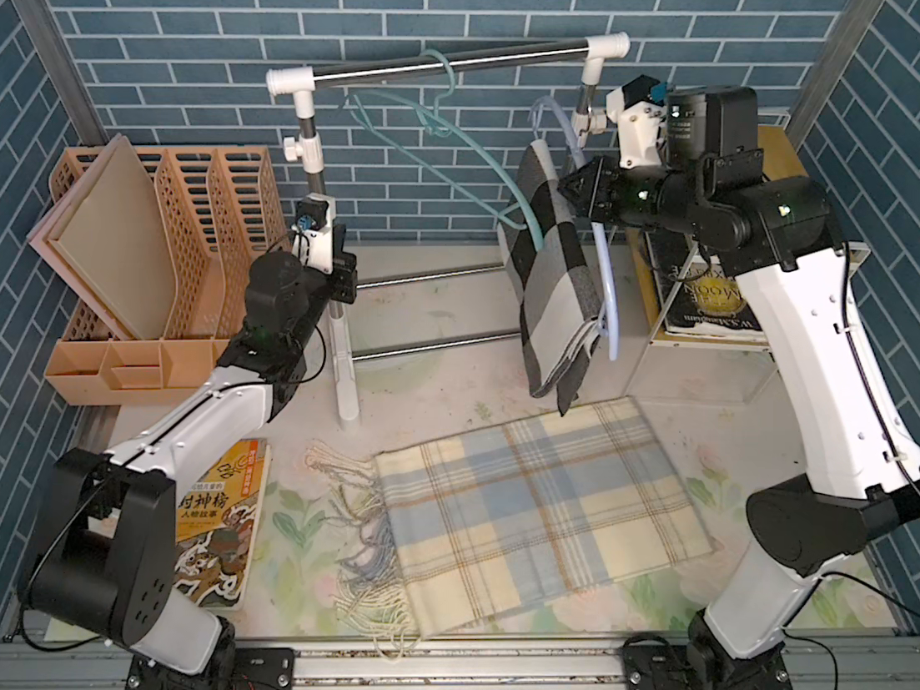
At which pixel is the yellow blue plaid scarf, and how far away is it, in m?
(510, 516), 0.879 m
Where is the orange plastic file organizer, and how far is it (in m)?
(201, 234), 1.130 m
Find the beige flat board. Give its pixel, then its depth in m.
(121, 249), 0.969 m
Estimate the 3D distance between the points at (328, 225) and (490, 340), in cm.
42.6
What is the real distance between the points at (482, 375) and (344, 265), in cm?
39.5
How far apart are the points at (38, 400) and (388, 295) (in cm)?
58.4
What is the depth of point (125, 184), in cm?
98.8
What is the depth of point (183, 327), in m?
1.066
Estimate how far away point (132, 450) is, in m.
0.487
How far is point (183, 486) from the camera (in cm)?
50.5
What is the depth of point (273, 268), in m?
0.651
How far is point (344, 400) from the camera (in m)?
0.966
